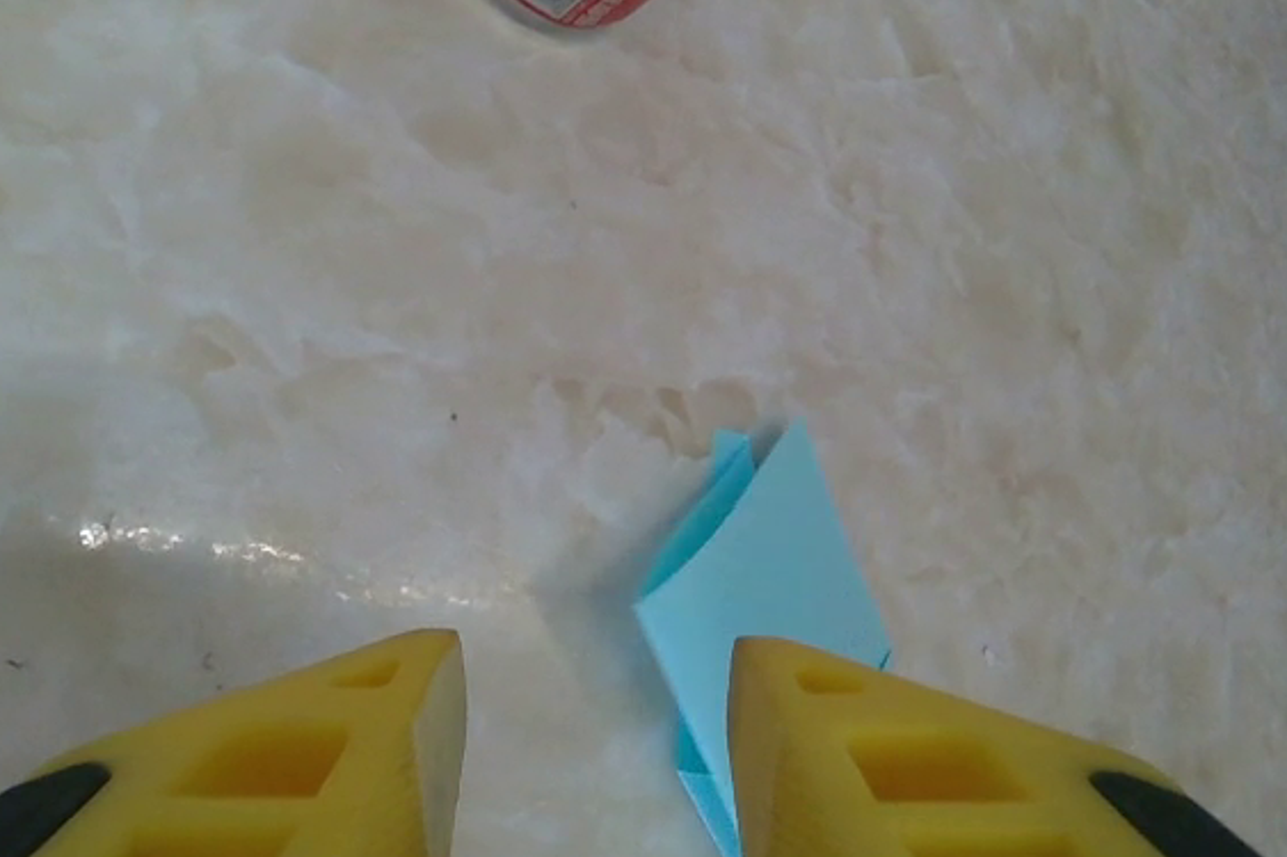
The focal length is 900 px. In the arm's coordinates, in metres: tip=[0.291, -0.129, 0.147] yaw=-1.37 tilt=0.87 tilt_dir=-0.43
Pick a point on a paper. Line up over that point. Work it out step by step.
Paper: at (755, 561)
Going straight down, the gripper lands at: (255, 601)
Gap right in the image ≈ 0.147 m
Gap up in the image ≈ 0.009 m
Image right, in the arm's axes = (cos(yaw), sin(yaw)) = (cos(-1.37), sin(-1.37)) = (0.199, -0.980)
Image up, in the arm's axes = (-sin(yaw), cos(yaw)) = (0.980, 0.199)
Move = gap right × image right + gap up × image up = 0.147 × (0.199, -0.980) + 0.009 × (0.980, 0.199) = (0.038, -0.142) m
Target = tip + move = (0.291, -0.129) + (0.038, -0.142) = (0.329, -0.271) m
Distance to move = √(0.038² + (-0.142)²) = 0.147 m
Lined up already (within 0.02 m)? 0.147 ≥ 0.02, so no
